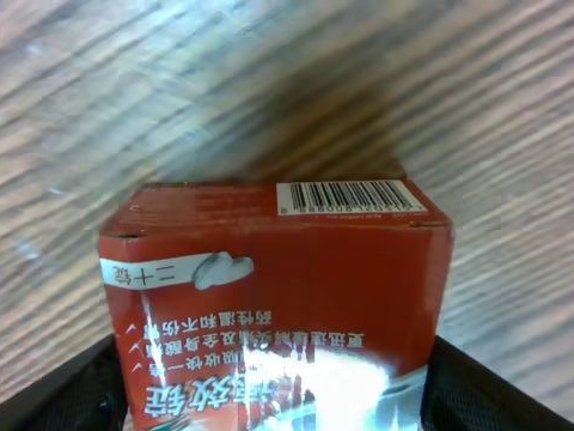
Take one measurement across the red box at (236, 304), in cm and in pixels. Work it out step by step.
Physical size: about 6.4 cm
Opposite edges: (109, 304), (440, 304)
Apparent size = 440 - 109 = 331 px
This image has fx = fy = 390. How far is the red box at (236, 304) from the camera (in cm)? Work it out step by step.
Distance from the camera = focal length * physical size / apparent size = 390 * 6.4 / 331 = 7.5 cm
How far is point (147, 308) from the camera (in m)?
0.07
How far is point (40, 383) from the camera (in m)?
0.07
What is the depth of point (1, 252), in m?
0.11
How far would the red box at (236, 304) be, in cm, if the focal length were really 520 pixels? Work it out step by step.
Distance from the camera = focal length * physical size / apparent size = 520 * 6.4 / 331 = 10.1 cm
